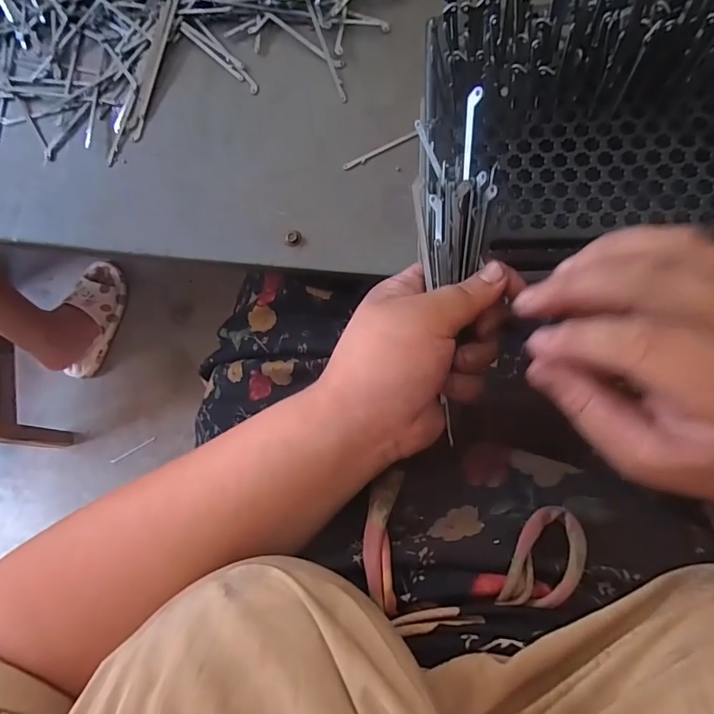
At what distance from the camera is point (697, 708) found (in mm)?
140

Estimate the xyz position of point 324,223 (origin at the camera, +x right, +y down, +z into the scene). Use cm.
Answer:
(-2.7, -10.9, 36.9)

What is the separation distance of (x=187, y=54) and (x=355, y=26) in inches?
5.95

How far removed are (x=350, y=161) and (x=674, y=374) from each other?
0.290 m

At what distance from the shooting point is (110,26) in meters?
0.413

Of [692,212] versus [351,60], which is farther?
[351,60]

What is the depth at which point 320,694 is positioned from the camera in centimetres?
12.5

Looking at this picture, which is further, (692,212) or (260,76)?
(260,76)

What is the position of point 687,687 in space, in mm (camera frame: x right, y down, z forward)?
(107, 107, 146)

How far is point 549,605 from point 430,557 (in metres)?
0.053

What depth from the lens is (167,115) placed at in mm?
401

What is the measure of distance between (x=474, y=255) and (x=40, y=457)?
1040mm

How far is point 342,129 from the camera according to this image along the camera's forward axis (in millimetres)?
373

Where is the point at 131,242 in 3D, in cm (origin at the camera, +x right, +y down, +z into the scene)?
(-19.7, -10.0, 39.8)

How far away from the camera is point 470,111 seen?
22.6 cm

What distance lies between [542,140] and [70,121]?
0.407 m

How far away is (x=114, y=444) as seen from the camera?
90.4cm

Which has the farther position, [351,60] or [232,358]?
[232,358]

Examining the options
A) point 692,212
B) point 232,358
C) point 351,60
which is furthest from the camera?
point 232,358

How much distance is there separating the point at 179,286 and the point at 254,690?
865 millimetres

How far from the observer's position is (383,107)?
36.8 centimetres

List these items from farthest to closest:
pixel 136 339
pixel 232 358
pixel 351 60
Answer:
pixel 136 339 → pixel 232 358 → pixel 351 60

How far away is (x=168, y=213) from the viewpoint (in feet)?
1.301
